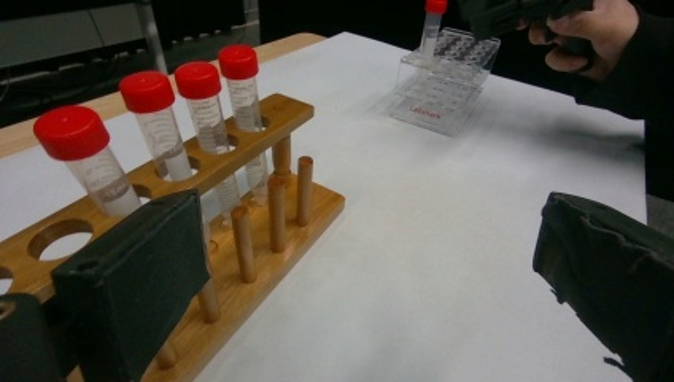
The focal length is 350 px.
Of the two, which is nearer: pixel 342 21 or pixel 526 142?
pixel 526 142

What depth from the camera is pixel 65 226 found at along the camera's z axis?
0.492 ft

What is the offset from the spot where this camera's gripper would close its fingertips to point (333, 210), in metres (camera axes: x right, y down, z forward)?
(-0.013, 0.008, 0.158)

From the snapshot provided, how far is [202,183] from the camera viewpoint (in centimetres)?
17.8

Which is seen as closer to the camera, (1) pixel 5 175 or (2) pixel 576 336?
(2) pixel 576 336

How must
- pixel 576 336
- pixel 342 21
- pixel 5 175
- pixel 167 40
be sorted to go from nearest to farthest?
pixel 576 336 → pixel 5 175 → pixel 342 21 → pixel 167 40

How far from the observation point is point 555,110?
0.47m

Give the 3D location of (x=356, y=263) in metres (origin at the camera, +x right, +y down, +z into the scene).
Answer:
(0.014, 0.052, 0.251)

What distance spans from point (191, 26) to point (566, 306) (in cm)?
255.7

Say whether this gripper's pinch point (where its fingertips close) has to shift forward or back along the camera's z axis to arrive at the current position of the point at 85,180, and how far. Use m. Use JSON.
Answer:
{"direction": "forward", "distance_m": 0.022}

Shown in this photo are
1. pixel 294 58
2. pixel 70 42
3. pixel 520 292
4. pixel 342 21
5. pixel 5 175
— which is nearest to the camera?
pixel 520 292

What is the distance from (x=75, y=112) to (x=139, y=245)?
3.94 inches

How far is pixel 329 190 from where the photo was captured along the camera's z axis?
287 mm

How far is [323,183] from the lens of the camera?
318 mm

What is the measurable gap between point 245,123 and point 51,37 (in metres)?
1.69

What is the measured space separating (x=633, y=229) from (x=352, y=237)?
21.1 centimetres

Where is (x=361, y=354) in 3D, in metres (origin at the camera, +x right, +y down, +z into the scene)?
(0.014, 0.095, 0.201)

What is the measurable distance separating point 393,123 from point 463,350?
0.27 m

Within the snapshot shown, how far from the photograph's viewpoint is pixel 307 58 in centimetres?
55.2

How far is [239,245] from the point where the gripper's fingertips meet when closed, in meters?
0.10

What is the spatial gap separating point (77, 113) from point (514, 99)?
0.51m

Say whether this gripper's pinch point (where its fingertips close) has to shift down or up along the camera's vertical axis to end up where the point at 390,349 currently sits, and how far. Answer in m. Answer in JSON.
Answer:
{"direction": "down", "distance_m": 0.086}

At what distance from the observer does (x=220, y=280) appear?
21.3cm

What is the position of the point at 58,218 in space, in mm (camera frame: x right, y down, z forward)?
(-121, 12, 149)

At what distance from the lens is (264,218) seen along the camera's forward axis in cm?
25.7

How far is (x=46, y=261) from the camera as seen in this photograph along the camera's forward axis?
0.13 meters
